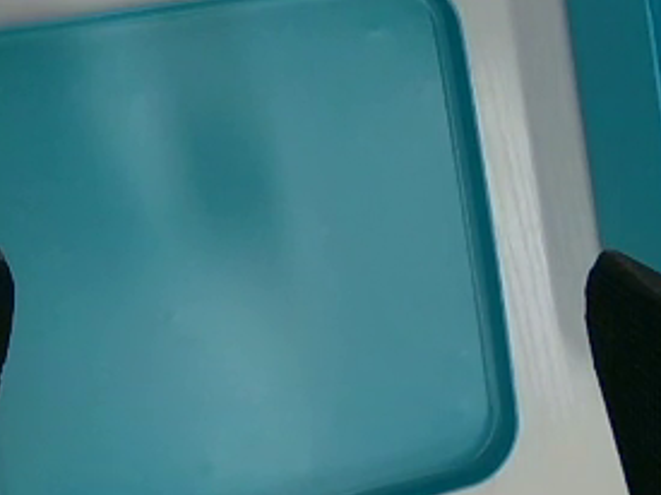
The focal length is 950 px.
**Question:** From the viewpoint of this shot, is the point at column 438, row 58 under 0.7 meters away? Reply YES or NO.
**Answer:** YES.

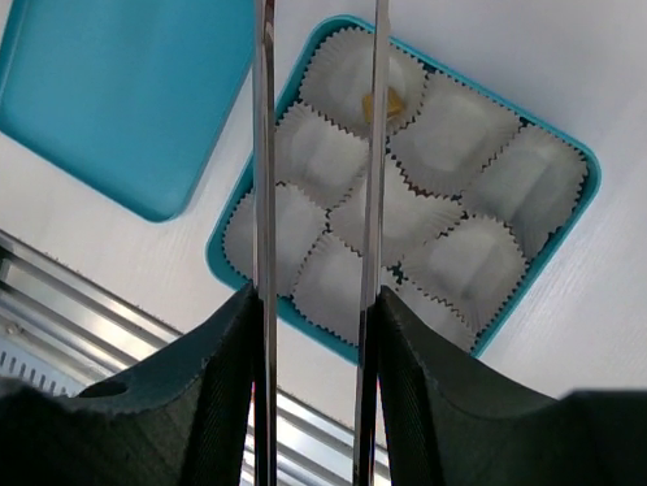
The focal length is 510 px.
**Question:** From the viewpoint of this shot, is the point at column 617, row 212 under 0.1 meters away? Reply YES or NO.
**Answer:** NO.

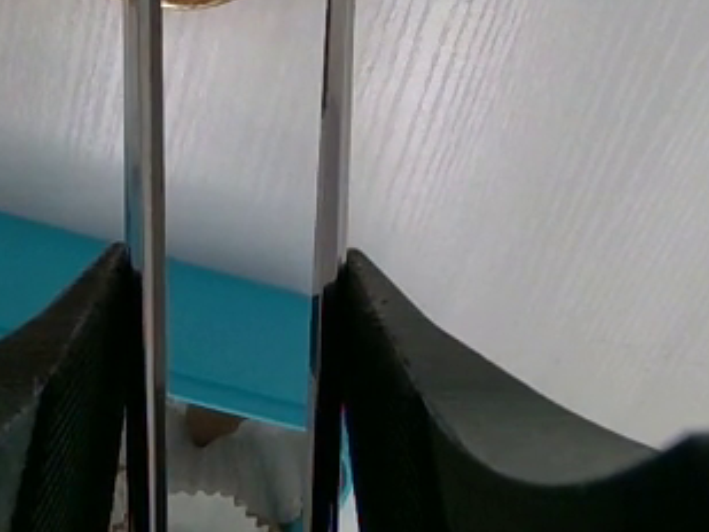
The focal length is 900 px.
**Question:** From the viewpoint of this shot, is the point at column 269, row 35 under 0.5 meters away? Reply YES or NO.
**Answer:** YES.

